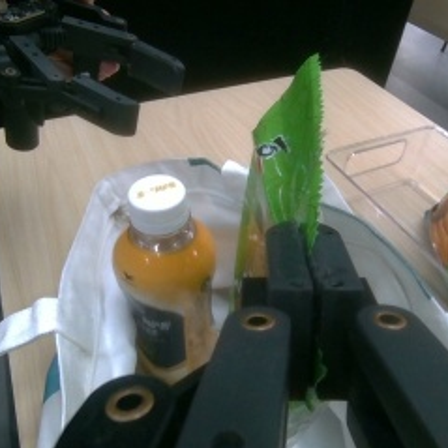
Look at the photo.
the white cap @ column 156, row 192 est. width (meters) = 0.03
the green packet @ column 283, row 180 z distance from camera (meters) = 0.13
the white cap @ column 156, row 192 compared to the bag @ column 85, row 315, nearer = white cap
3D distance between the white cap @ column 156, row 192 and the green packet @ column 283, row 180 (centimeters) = 10
